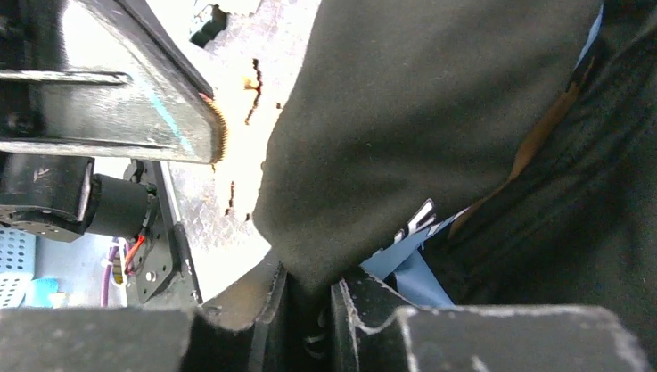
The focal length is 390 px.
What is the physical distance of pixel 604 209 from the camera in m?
0.155

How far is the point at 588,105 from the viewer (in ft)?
0.510

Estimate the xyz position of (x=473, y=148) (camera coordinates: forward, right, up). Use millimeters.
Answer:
(104, 39, 10)

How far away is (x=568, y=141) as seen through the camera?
160mm

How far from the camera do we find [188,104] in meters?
0.110

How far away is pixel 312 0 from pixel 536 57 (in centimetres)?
27.4

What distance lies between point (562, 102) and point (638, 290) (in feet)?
0.248

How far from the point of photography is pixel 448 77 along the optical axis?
3.79 inches

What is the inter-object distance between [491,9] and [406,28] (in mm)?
22

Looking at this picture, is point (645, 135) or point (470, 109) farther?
point (645, 135)

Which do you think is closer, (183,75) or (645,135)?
(183,75)

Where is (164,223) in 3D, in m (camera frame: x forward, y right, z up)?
(0.388, -0.169, -0.039)

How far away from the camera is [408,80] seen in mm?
94

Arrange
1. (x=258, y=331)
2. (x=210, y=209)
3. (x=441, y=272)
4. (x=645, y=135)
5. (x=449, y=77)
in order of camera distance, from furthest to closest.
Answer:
(x=210, y=209) > (x=441, y=272) > (x=645, y=135) > (x=449, y=77) > (x=258, y=331)

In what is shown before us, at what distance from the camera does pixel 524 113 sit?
0.342ft

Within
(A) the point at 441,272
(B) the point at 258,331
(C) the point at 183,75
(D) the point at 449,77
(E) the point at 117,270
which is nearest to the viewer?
(B) the point at 258,331

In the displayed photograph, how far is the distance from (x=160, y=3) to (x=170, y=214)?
35.4 cm

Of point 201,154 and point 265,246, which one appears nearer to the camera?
point 201,154

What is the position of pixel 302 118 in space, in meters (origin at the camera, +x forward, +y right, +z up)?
(0.091, -0.006, 0.016)

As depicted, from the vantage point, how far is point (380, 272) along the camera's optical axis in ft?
0.353

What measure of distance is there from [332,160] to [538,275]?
119 millimetres

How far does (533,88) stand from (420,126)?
0.033m

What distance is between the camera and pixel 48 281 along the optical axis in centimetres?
57.0
